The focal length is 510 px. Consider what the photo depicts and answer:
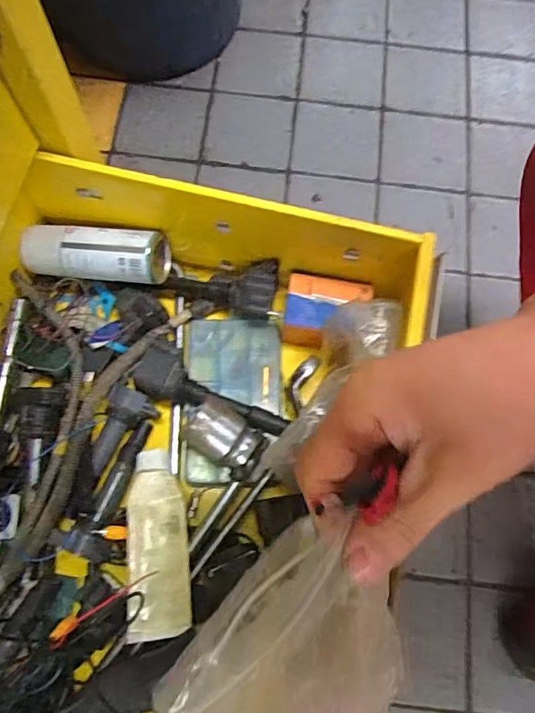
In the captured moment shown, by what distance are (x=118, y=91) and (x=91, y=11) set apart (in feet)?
0.419

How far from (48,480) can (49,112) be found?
0.322 metres

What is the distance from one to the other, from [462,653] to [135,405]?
0.562 metres

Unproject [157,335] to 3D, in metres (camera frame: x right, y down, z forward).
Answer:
(-0.116, -0.022, 0.533)

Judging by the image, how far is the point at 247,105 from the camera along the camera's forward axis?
94.0 centimetres

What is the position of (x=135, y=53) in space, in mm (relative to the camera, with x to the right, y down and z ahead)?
(-235, -540, 906)

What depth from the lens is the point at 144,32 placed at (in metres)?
0.872

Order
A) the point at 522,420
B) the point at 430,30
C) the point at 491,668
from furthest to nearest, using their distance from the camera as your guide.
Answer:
1. the point at 430,30
2. the point at 491,668
3. the point at 522,420

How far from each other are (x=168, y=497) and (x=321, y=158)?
0.680 metres

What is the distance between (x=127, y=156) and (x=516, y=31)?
31.49 inches

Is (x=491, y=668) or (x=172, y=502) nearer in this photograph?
(x=172, y=502)

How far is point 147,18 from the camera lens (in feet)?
2.773

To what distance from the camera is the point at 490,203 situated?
895 millimetres

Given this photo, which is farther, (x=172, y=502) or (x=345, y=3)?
(x=345, y=3)

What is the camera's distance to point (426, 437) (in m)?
0.212

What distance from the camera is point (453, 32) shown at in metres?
1.000

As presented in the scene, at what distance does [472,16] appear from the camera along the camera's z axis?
1016 mm

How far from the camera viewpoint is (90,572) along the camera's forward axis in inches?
18.42

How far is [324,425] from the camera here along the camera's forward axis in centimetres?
22.9

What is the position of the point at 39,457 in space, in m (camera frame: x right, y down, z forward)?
(-0.214, 0.095, 0.478)

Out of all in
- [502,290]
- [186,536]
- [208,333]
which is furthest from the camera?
[502,290]

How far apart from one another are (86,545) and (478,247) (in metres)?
0.759

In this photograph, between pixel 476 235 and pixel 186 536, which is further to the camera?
pixel 476 235
